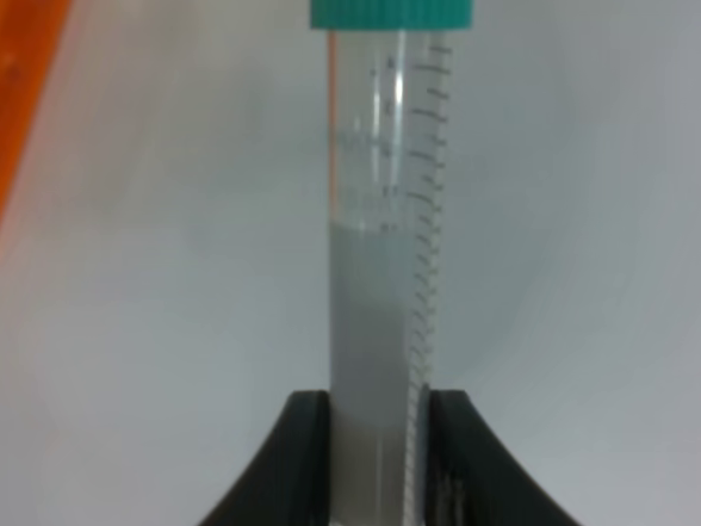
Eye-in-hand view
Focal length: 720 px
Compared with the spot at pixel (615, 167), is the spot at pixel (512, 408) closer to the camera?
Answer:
yes
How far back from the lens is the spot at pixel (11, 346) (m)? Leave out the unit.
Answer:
0.315
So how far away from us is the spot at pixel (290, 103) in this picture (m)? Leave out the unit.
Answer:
0.311
